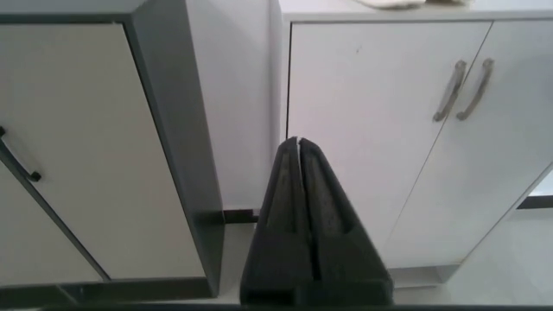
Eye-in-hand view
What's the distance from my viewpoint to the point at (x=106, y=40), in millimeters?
299 millimeters
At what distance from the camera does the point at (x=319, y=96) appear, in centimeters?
37.7 centimeters
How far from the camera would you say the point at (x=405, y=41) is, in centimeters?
33.1 centimeters
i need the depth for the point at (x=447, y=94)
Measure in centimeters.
38.2 centimeters
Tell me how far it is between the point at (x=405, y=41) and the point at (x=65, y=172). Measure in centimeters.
50.0 centimeters
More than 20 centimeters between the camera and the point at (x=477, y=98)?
Yes
